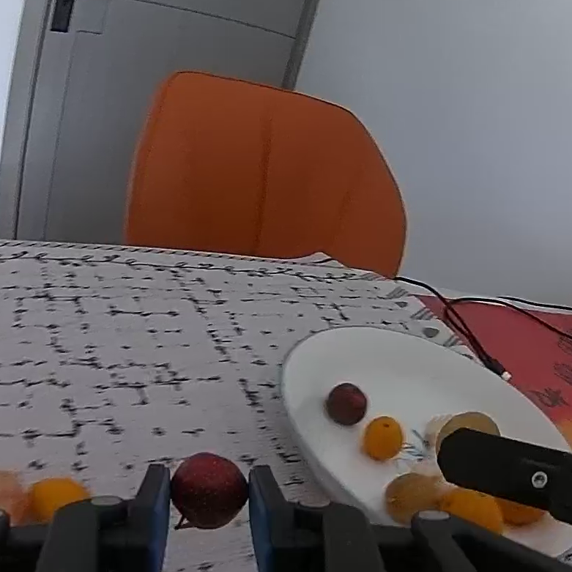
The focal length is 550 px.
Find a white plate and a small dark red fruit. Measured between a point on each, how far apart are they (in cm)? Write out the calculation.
White plate: at (410, 380), depth ≈ 36.0 cm
Small dark red fruit: at (207, 486), depth ≈ 13.4 cm
Offset in the image plane ≈ 13.9 cm
Depth offset = 36.0 - 13.4 = 22.6 cm
Distance = sqrt(offset in the image plane^2 + depth offset^2) = sqrt(13.9^2 + 22.6^2) = 26.5 cm
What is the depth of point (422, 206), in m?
1.17
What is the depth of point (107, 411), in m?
0.28
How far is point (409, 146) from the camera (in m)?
1.19
